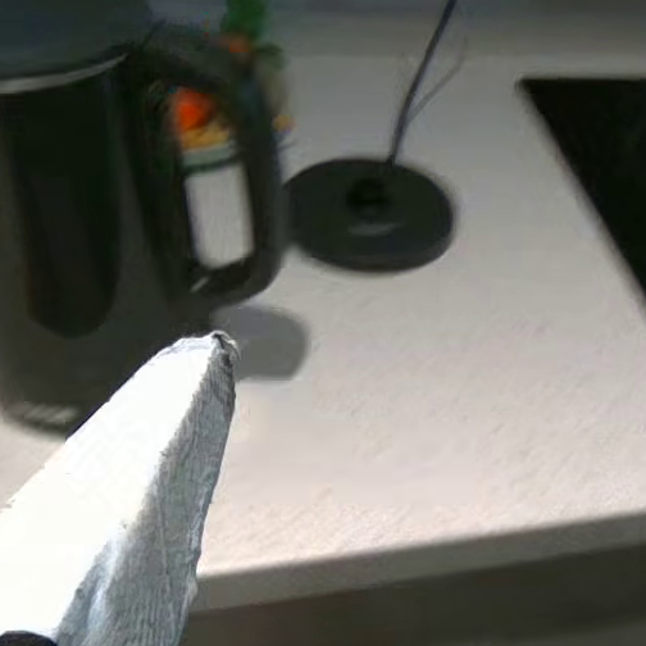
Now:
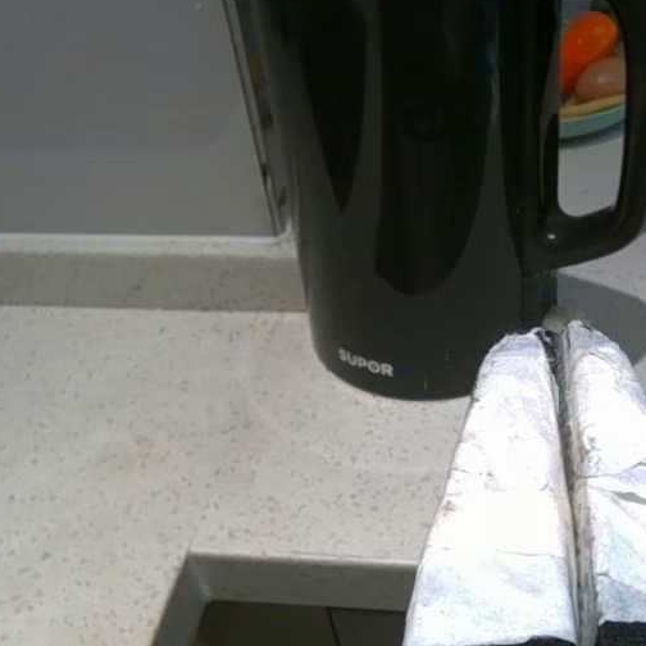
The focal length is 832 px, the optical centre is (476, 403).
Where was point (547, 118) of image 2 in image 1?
[174, 193]
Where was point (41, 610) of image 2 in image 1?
out of view
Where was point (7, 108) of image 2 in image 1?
out of view
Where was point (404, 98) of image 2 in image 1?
[35, 196]
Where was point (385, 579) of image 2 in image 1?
hidden
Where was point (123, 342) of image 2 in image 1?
out of view
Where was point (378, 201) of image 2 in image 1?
[27, 280]
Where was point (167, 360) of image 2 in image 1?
out of view
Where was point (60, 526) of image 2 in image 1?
out of view
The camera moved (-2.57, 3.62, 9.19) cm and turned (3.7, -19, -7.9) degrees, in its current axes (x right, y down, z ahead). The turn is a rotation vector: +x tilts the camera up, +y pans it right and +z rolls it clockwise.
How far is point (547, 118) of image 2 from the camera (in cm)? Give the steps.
In image 1: (174, 193)
Lens distortion: small
Without the rotation = (174, 193) rotated by (-3.7, 19, 7.9) degrees = (489, 241)
Shift in y = 241 - 118 = 123 px
Pixels from centre = 241 - 403 = -162 px
Depth = (focal length × move down - pixels from centre × move ahead) / shift = (832 × 3.62 - (-162) × 9.19) / 123 = (3011.84 - (-1488.78)) / 123 = 4500.62 / 123 = 36.6 cm
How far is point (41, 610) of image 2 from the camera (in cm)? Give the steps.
In image 1: out of view, so can't triangulate
Estimated depth ≈ 36.2 cm
